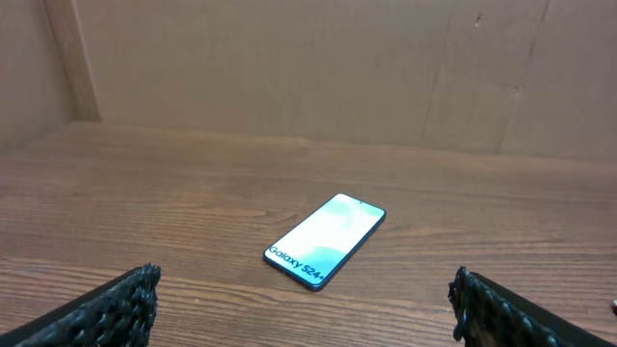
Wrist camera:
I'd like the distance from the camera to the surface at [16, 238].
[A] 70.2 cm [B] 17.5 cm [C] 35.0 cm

[C]

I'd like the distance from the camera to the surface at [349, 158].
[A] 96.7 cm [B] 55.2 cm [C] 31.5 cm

[B]

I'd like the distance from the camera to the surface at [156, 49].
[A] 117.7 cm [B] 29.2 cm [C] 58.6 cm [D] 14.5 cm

[C]

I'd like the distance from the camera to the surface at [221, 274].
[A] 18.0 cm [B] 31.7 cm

[B]

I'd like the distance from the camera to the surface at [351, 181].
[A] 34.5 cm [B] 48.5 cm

[B]

